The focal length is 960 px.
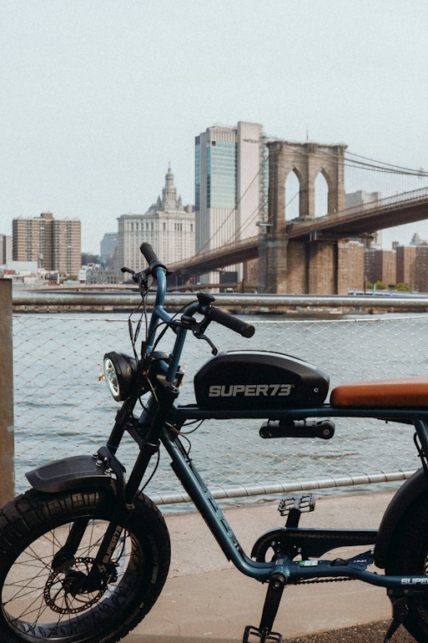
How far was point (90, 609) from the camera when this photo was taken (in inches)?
113

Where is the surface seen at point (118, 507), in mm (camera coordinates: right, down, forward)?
(-267, 526, 2747)

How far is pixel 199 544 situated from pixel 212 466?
728cm

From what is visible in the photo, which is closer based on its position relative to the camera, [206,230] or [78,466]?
[78,466]

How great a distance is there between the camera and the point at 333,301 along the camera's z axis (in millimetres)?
4757

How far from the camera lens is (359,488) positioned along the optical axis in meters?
9.37

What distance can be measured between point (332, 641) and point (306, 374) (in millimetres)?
896

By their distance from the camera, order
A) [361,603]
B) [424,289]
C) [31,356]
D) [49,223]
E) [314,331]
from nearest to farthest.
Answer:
[361,603], [314,331], [31,356], [424,289], [49,223]

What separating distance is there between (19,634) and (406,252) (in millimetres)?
52999

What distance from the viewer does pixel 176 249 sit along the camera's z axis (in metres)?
57.1

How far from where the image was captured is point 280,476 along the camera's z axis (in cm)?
949

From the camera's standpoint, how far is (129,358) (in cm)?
271

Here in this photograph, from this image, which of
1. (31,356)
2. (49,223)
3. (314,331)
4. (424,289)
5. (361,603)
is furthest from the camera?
(49,223)

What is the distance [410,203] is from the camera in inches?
1471

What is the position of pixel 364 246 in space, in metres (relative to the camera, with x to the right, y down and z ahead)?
(7.85, -3.90, 50.06)

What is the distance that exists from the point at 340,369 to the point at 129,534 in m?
19.8

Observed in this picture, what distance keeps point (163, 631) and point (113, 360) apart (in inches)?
37.6

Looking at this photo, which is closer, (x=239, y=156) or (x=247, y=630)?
(x=247, y=630)

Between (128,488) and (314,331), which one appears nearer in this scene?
(128,488)

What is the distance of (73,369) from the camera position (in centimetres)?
2174

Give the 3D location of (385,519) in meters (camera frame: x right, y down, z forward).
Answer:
(0.50, 0.58, 2.79)

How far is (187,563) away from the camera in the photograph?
12.3 feet

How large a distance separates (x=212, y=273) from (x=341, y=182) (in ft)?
47.2
